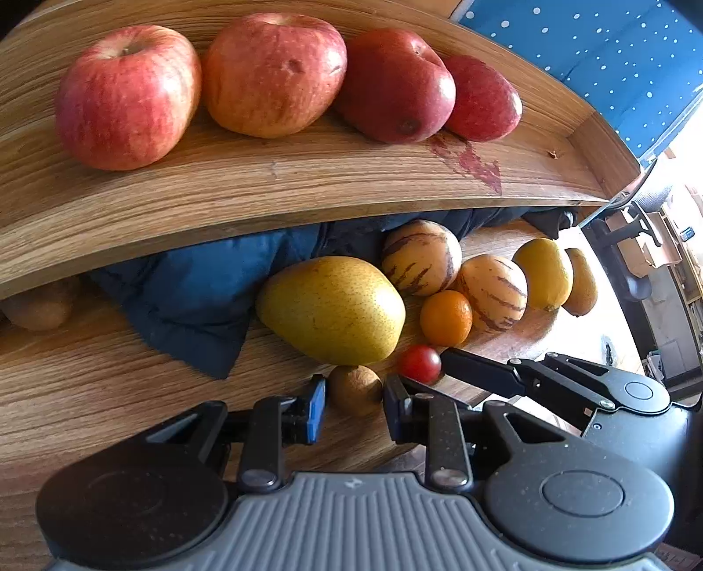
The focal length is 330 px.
Operator: How far away from the viewer does the small brown fruit at pixel (355, 389) sit, in inches?
Robot: I'd estimate 5.9 in.
Operator: How far back from the lens is the point at (266, 381), in inches?
Robot: Looks like 6.1 in.
Operator: Tell me how far into the scene the point at (102, 363) sits, measured from the camera. [inches]
Robot: 4.9 in.
Operator: The point at (348, 447): less than 3 in from camera?
Robot: No.
Operator: Quick sanity check: the point at (572, 286) more than 5 in out from the camera?
Robot: Yes.
Operator: what is the distance from camera to the point at (454, 372) minus the distance to the point at (367, 211)
[inches]
Robot: Depth difference is 1.4 in.
